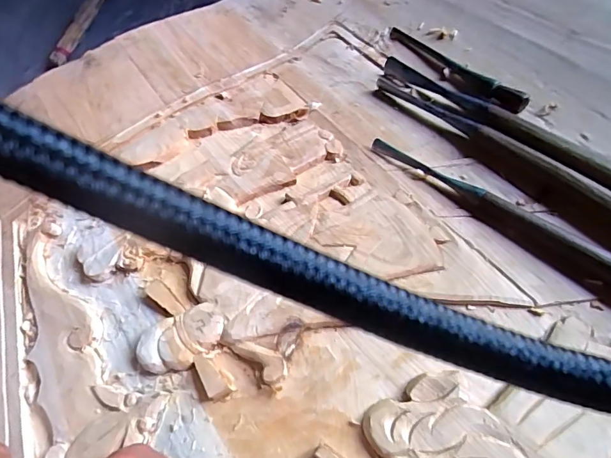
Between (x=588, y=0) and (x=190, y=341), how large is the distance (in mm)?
385

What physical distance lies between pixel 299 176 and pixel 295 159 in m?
0.013

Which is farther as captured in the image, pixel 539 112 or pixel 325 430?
pixel 539 112

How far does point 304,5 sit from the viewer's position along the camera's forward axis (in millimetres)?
447

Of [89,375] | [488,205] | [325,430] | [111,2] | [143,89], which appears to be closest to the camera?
[325,430]

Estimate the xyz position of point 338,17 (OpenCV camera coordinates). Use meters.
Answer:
(0.033, -0.210, 0.425)

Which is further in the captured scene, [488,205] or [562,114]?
[562,114]

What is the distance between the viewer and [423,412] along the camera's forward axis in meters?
0.212

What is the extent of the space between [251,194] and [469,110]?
0.178 metres

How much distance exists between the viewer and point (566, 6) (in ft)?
1.124

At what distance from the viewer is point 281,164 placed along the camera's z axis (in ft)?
1.044

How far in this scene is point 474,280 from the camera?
0.256 metres

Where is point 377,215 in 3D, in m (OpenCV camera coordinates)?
(0.048, -0.009, 0.288)

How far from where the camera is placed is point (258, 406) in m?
0.228

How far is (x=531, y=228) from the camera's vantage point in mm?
270

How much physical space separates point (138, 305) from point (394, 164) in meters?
0.202

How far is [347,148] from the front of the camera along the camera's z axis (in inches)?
13.13

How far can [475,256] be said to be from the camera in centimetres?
26.8

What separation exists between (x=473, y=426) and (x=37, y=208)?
1.084 feet

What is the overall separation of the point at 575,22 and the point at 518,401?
29.6 centimetres

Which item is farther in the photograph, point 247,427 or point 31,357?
point 31,357

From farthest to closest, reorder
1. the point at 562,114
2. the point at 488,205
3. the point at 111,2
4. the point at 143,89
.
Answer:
the point at 111,2, the point at 143,89, the point at 562,114, the point at 488,205

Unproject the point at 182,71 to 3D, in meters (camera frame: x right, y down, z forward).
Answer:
(-0.113, -0.144, 0.391)
